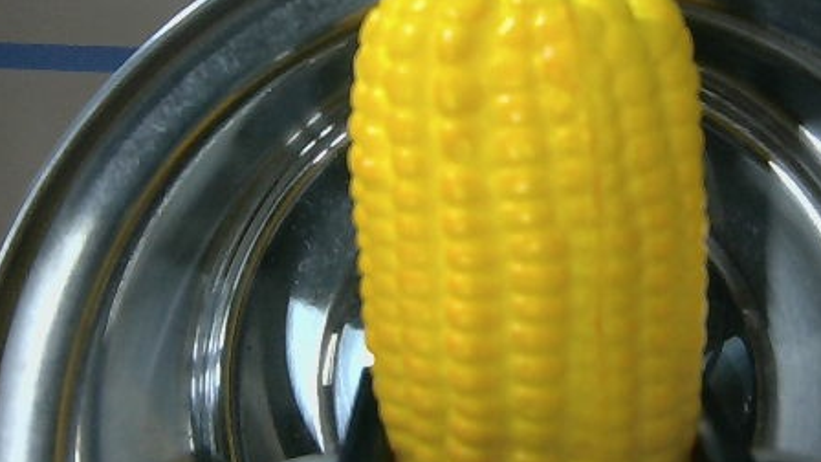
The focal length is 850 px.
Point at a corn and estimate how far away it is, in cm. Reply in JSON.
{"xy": [525, 125], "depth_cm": 12.1}
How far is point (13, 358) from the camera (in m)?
0.173
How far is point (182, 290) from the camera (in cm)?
21.3
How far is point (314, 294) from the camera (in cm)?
25.5
